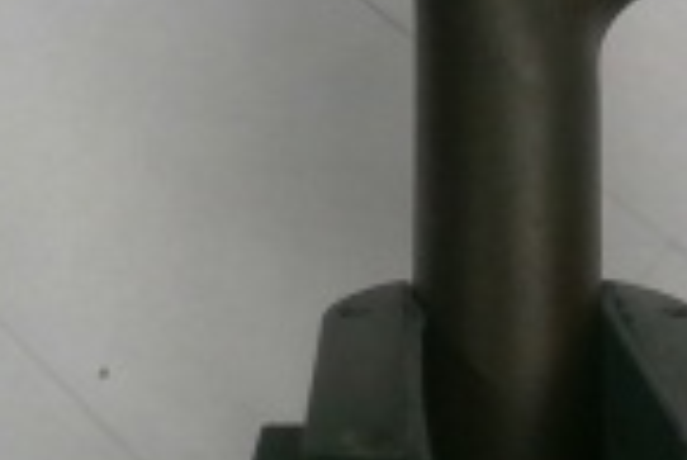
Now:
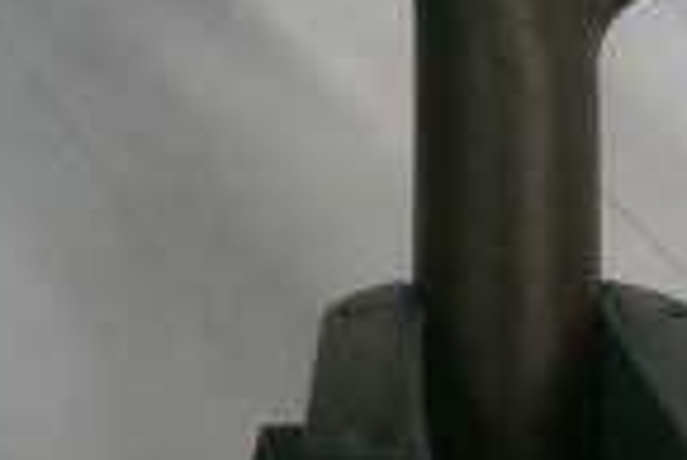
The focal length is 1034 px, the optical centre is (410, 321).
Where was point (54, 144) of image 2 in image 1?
out of view
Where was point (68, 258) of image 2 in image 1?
out of view
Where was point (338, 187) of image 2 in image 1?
out of view
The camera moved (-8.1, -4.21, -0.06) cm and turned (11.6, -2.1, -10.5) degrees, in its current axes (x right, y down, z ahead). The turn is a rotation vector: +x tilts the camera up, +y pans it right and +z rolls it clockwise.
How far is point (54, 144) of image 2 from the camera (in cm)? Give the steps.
Same point in image 1: out of view, so can't triangulate
Depth ≈ 23.7 cm
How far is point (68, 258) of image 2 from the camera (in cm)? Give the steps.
Same point in image 1: out of view, so can't triangulate
Depth ≈ 22.1 cm
